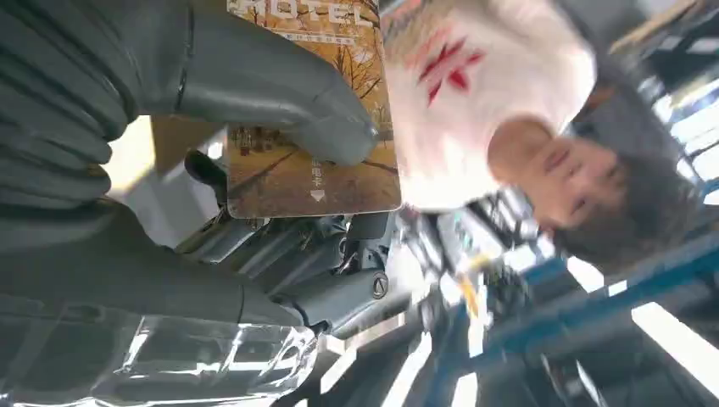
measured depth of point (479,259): 1.95 m
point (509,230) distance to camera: 1.94 m
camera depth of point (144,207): 1.44 m
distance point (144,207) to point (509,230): 1.73 m
